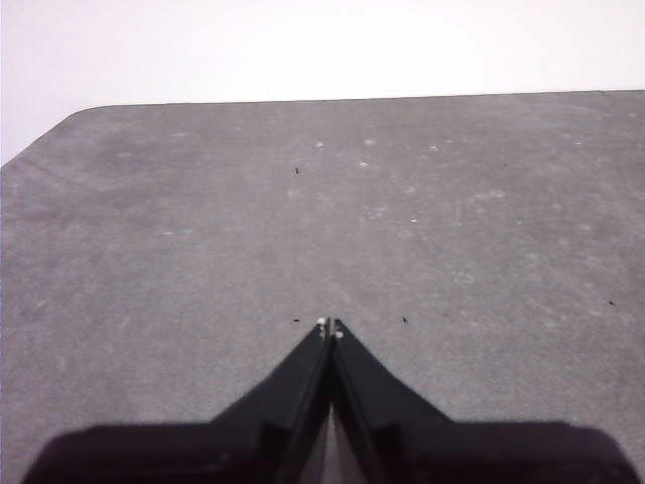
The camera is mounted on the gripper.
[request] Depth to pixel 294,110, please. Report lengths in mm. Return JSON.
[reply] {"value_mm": 704}
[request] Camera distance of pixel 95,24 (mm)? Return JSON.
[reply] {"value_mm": 649}
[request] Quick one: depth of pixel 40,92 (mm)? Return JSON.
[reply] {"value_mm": 688}
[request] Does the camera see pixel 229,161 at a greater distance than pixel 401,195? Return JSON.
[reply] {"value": true}
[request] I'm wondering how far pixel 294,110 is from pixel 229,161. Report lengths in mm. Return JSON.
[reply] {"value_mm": 212}
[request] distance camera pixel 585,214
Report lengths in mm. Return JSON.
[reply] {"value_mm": 426}
